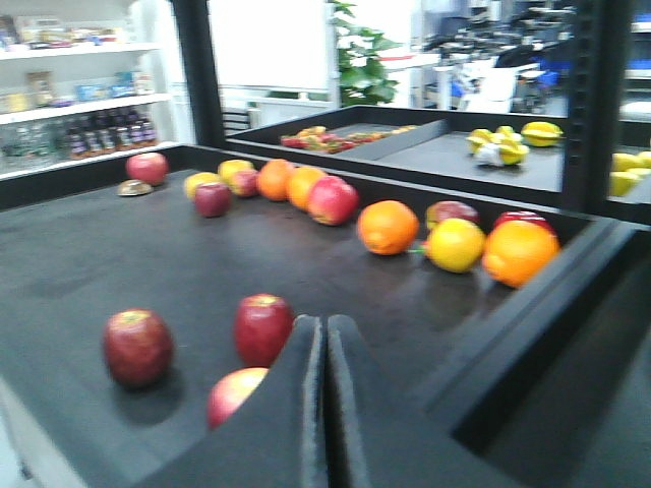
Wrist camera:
After rotating this photo by 360 degrees, is the orange fruit seen at 388,224 to the left or right of the brighter red apple seen at 236,386?

Right.

Suppose wrapping paper unrolled sideways across the frame reached the orange fruit seen at 388,224 first and the brighter red apple seen at 236,386 second. Which edge, left or right, did it start at?

Right.

If a background remover erased everything farther away than the nearer of the brighter red apple seen at 236,386 and the orange fruit seen at 388,224, would the brighter red apple seen at 236,386 be erased?

No.

If a second camera were placed far out along the first camera's view direction, facing back at it, which object would it see as more distant, the orange fruit seen at 388,224 or the brighter red apple seen at 236,386?

The brighter red apple.

Swinging the camera to the left, is the dark red apple seen at 138,343 lost from view earlier or later than the middle of the current shot?

Later.

